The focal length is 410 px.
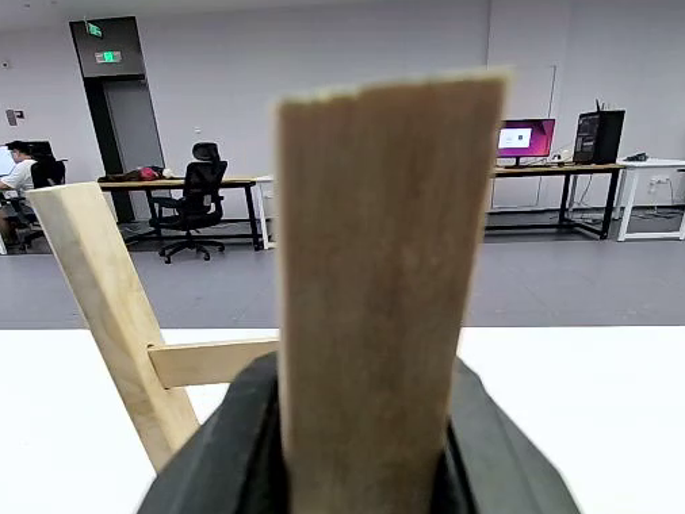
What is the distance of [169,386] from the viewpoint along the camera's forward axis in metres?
0.184

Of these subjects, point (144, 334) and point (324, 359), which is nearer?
point (324, 359)

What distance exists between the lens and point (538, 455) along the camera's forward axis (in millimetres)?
57

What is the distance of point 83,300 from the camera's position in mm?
162

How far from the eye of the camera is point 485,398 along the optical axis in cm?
6.7

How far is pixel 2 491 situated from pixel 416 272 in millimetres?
395

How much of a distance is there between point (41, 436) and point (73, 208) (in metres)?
0.308

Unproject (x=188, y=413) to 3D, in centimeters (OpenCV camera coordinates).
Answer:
(-7.3, 7.4, 19.3)

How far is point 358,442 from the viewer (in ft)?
0.190

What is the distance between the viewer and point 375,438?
58mm

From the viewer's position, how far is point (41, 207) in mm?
149

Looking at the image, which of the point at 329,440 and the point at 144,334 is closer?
the point at 329,440

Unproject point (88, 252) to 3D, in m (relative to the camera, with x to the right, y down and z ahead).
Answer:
(-0.092, -0.001, 0.157)

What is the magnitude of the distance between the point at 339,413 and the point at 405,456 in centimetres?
1.2

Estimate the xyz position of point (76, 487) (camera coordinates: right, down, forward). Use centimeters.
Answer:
(-19.5, 16.9, 29.5)

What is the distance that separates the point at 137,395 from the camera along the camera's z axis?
177mm

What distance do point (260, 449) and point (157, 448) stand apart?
0.146 metres

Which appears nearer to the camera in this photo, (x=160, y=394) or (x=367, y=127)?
(x=367, y=127)

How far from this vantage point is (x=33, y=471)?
31.4 cm

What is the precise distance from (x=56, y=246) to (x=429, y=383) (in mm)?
151

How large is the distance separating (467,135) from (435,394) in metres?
0.034
